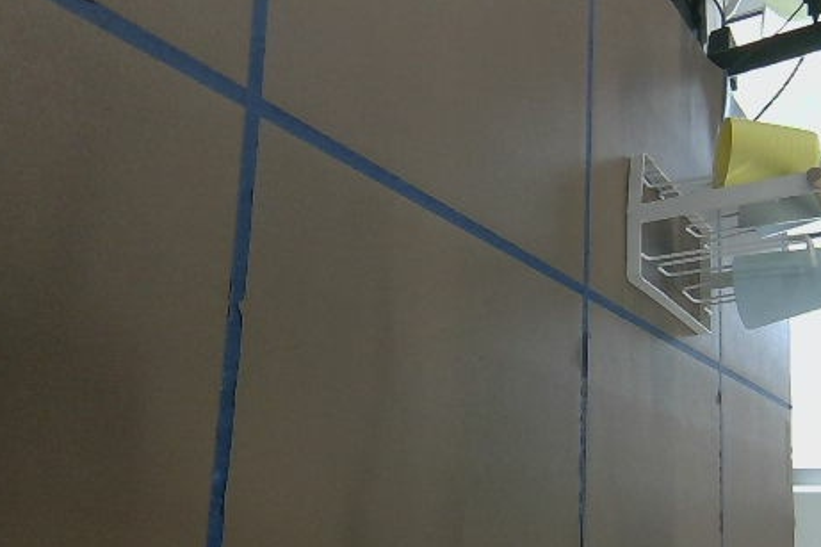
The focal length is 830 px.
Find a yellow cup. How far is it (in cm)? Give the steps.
Pixel: (754, 150)
Edges: (767, 123), (767, 179)
Size in pixels = 179 - 123 = 56 px
True size ≈ 5.2 cm
Depth = focal length × true size / size in pixels = 830 × 5.2 / 56 = 77.1 cm
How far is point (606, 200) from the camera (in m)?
0.771
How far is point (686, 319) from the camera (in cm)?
92.5
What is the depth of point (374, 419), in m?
0.476
